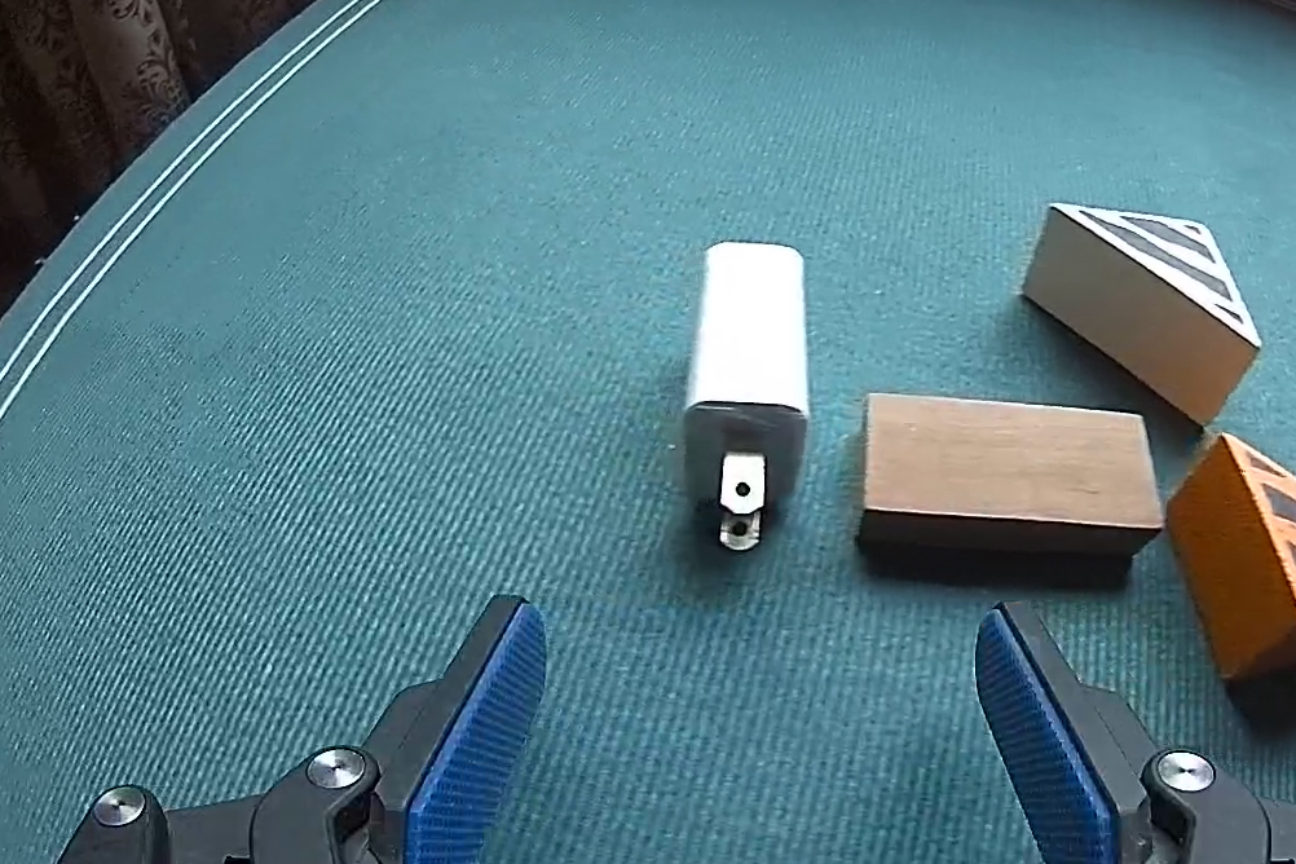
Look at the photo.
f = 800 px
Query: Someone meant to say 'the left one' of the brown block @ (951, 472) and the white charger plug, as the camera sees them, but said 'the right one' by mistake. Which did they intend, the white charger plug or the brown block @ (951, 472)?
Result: the white charger plug
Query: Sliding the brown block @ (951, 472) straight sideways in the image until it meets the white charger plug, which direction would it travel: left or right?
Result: left
